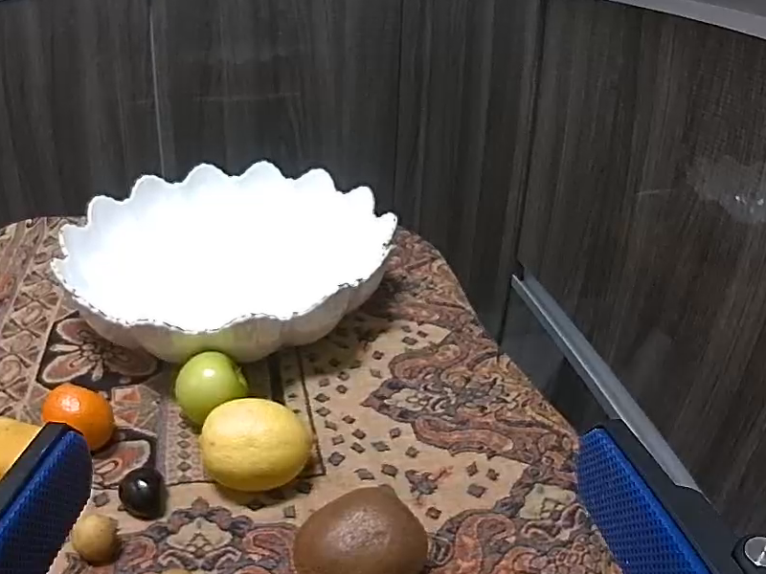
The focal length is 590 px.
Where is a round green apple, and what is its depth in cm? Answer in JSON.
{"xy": [212, 385], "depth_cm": 35.4}
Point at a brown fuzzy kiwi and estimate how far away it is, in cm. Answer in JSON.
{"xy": [359, 547], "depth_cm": 24.2}
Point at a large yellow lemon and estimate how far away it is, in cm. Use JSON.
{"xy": [254, 441], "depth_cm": 30.1}
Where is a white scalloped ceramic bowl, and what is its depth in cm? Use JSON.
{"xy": [226, 254], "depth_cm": 56.9}
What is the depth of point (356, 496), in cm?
26.8
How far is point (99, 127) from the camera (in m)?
0.902
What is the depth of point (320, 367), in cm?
42.5
